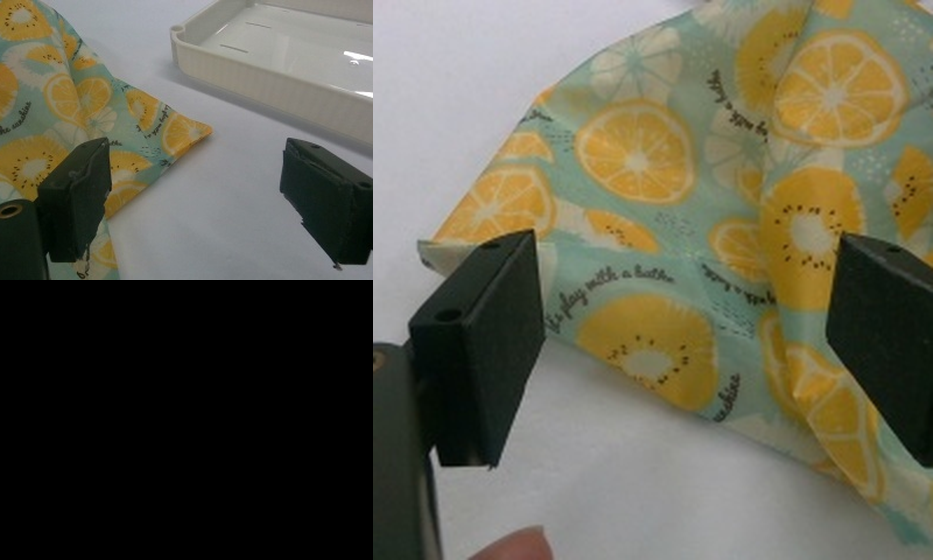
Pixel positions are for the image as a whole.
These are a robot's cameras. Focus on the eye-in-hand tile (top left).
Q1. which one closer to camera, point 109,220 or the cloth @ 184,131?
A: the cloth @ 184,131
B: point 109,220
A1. B

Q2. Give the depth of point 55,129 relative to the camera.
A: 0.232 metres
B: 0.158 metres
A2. B

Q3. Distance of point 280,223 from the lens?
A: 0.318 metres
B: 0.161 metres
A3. B

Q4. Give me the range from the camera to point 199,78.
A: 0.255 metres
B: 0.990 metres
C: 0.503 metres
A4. A

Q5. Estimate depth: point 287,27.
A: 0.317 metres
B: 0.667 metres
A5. A

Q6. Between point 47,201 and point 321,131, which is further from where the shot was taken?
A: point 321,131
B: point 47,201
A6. A

